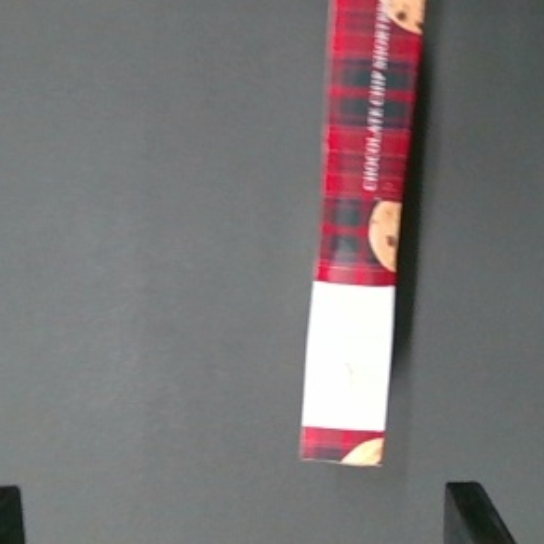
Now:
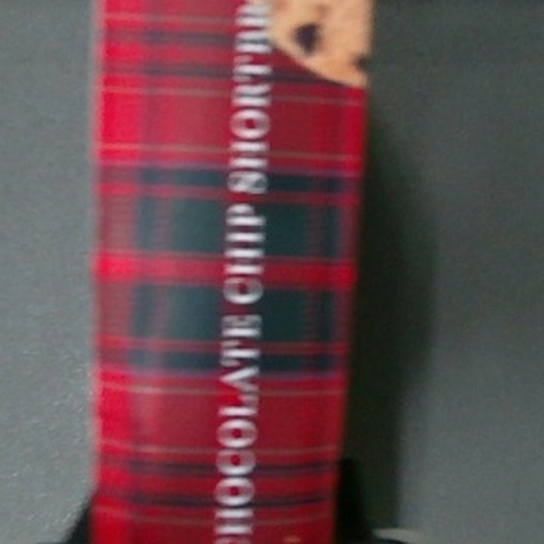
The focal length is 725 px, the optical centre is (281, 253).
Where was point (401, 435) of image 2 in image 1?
[440, 192]
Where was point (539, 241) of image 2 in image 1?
[509, 101]
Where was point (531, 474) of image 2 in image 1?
[500, 212]
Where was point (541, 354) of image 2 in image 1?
[507, 155]
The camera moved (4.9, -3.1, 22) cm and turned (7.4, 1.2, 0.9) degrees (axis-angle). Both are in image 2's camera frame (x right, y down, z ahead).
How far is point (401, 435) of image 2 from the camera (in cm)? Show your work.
Match in image 1: (440, 192)
Lens distortion: small
With the camera's turn undone = (440, 192) rotated by (-7.4, -1.2, -0.9) degrees = (423, 284)
Parallax in y = 284 − 435 = -151 px
Pixels from centre = 284 − 253 = 31 px
Depth = (focal length × move down − pixels from centre × move ahead) / parallax = (725 × (-3.1) − 31 × 22) / (-151) = (-2247.5 − 682) / (-151) = -2929.5 / (-151) = 19.4 cm
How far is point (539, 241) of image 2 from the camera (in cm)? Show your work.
Match in image 1: (509, 101)
Lens distortion: small
With the camera's turn undone = (509, 101) rotated by (-7.4, -1.2, -0.9) degrees = (487, 194)
Parallax in x = 487 − 539 = -52 px
Pixels from centre = 487 − 281 = 206 px
Depth = (focal length × move right − pixels from centre × move ahead) / parallax = (725 × 4.9 − 206 × 22) / (-52) = (3552.5 − 4532) / (-52) = -979.5 / (-52) = 18.8 cm
